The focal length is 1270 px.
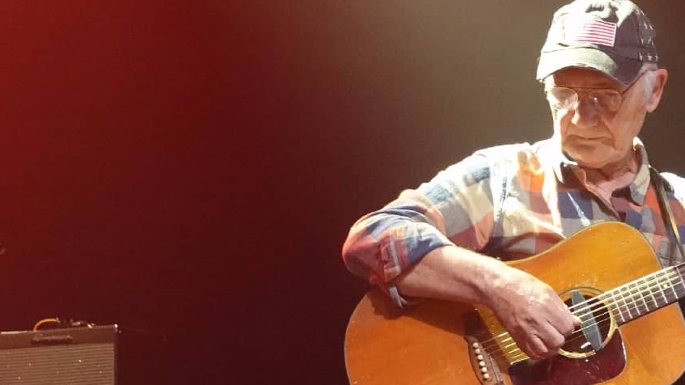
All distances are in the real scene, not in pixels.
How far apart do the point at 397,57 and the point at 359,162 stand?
48cm

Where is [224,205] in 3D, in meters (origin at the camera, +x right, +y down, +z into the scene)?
(-0.52, 0.06, 5.63)

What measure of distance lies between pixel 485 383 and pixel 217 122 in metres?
3.25

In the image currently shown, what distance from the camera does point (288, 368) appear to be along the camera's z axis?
18.4 ft

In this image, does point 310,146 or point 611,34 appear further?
point 310,146

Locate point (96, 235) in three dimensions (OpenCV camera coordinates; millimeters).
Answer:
(-1131, 198, 5807)

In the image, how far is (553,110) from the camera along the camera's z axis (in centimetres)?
269

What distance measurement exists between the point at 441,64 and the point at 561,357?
2746 mm

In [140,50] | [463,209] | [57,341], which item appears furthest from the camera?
[140,50]

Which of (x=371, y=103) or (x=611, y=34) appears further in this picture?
(x=371, y=103)

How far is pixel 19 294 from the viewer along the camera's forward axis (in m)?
5.88

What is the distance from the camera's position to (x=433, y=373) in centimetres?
257

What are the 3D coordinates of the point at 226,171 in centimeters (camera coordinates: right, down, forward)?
(-51, -9, 562)

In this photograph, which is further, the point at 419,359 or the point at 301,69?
the point at 301,69

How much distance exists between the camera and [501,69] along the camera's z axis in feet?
16.4

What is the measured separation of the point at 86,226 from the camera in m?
5.82

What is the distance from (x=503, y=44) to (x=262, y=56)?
1.07m

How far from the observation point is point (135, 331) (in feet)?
15.9

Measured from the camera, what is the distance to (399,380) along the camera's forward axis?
258 cm

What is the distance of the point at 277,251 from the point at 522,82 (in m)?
1.33

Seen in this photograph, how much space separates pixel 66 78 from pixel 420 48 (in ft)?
5.54

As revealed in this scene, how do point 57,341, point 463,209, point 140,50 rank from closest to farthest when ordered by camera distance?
point 463,209 < point 57,341 < point 140,50

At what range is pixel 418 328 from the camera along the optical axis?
2628 millimetres
